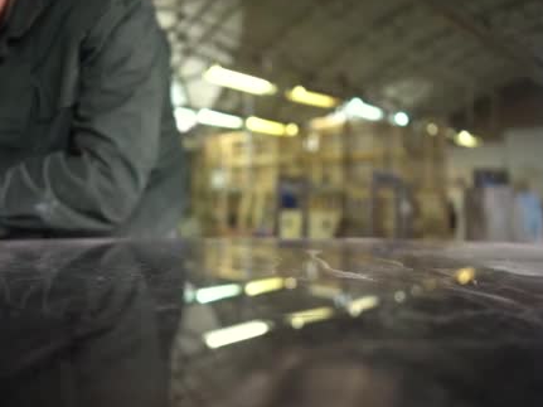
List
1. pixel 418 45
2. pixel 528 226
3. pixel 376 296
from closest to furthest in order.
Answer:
pixel 376 296 < pixel 528 226 < pixel 418 45

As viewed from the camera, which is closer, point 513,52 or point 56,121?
point 56,121

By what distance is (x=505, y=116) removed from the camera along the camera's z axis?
10.5m

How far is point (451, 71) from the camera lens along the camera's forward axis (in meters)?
8.72

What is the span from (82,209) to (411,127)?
6.23 metres

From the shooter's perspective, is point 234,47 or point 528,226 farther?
point 234,47

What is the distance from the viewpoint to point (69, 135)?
0.93m

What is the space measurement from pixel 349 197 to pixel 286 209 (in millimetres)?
877

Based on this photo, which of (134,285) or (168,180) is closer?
(134,285)

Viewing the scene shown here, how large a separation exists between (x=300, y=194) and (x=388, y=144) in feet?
6.14

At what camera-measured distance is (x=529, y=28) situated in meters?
6.41

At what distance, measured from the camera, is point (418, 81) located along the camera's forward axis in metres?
8.83

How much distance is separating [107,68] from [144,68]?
0.07 m

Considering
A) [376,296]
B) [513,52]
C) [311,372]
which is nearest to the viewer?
[311,372]

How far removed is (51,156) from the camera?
810 mm

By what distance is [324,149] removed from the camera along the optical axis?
6.39m

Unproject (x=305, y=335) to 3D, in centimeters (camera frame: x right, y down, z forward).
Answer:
(2, 8, 27)

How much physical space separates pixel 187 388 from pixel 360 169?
603cm

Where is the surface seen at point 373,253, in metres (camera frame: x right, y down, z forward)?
(0.17, 0.08, 0.77)

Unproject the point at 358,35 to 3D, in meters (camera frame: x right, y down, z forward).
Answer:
(1.32, -2.56, 7.01)

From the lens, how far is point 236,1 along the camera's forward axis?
19.5ft

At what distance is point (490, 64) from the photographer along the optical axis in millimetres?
9162

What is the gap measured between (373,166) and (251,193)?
195 cm
